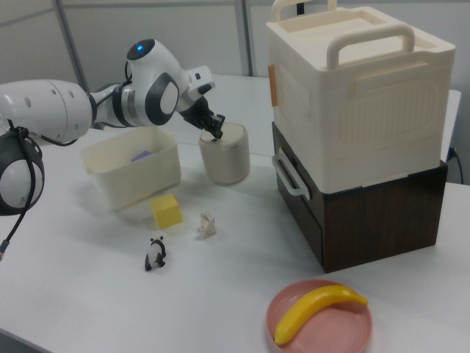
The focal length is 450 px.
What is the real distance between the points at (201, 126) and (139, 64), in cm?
28.5
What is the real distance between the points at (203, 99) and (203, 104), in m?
0.013
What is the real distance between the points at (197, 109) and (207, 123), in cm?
7.5
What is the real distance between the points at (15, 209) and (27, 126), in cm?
13.3
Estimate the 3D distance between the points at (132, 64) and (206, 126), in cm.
28.0
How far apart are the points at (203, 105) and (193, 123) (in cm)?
11.1
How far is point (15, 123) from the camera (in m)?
0.658
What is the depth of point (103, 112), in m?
0.960
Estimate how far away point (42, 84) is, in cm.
71.3
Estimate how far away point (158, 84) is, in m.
0.929
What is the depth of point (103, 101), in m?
0.958
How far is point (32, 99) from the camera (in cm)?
67.9
